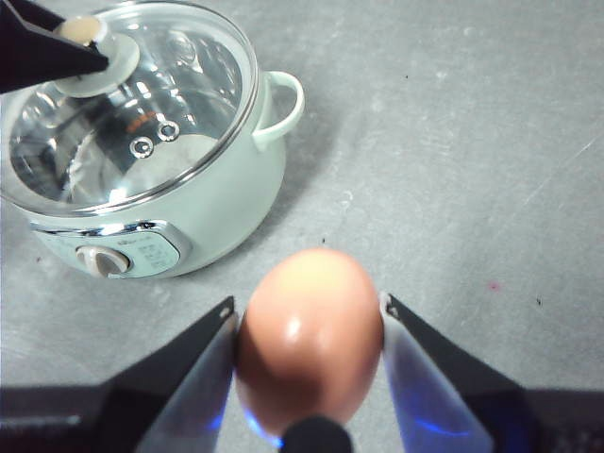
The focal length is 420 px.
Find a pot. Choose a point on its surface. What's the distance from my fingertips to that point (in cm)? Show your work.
Where the fingertips would meet: at (309, 307), depth ≈ 13.4 cm
Pot: at (218, 208), depth ≈ 34.7 cm
Forward = object depth − fingertip depth = 34.7 − 13.4 = 21.3 cm
Right of the fingertips ≈ -7.4 cm
Down from the fingertips ≈ -4.0 cm
Straight-line distance = √(forward² + right² + down²) = √(21.3² + (-7.4)² + (-4.0)²) = 22.9 cm
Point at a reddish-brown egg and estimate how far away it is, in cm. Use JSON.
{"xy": [310, 341], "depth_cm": 10.5}
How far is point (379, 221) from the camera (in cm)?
42.6
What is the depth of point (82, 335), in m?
0.403
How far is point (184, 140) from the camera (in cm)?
47.3
